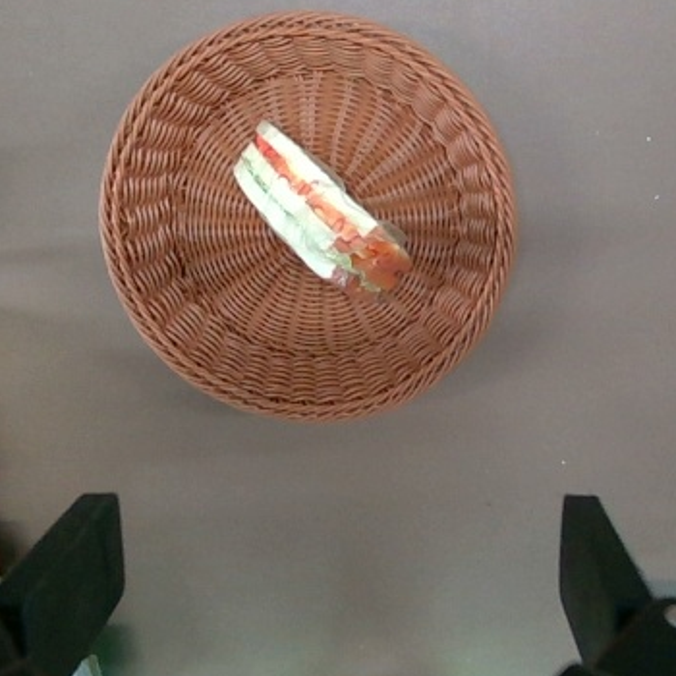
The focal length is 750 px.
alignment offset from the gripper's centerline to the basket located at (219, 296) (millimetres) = left by 129, then down by 40
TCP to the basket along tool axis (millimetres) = 420
